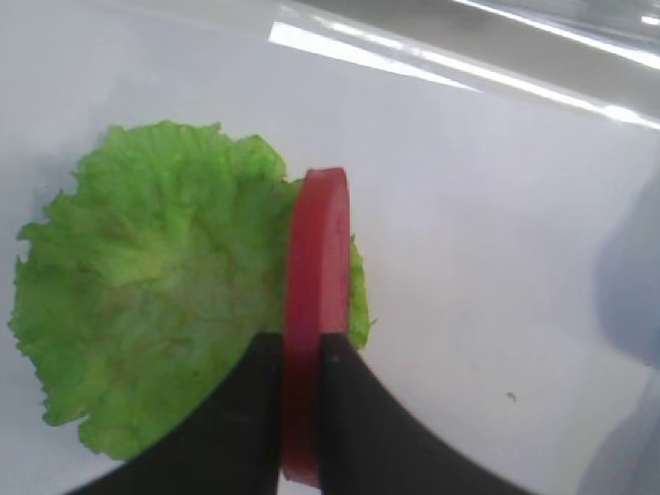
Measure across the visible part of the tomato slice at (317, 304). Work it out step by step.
True span ≈ 7.0 cm
Opposite edges: (308, 484), (324, 169)
Span in the image = √((324 - 308)² + (484 - 169)²) = 315 px
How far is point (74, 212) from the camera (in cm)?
21.5
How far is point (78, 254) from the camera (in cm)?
21.6
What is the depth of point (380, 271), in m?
0.21
